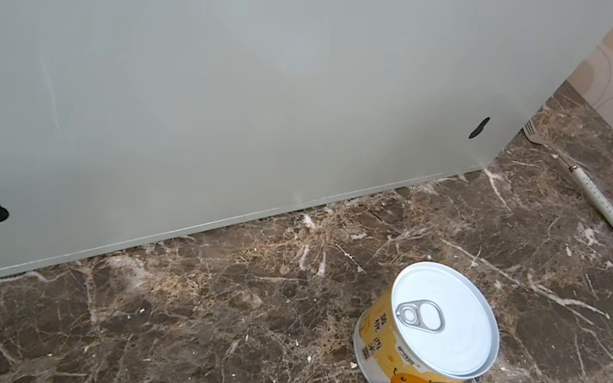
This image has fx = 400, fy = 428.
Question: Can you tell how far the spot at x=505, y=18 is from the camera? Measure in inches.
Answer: I'd estimate 11.2 inches.

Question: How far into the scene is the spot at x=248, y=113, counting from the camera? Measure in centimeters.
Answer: That's 24.0 centimeters.

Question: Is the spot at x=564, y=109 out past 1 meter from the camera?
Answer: No

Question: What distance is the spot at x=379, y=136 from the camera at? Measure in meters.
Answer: About 0.322 meters from the camera.

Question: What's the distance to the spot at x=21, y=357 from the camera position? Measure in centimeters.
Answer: The camera is 22.3 centimeters from the spot at x=21, y=357.

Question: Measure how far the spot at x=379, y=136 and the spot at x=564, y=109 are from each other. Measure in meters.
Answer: About 0.424 meters.

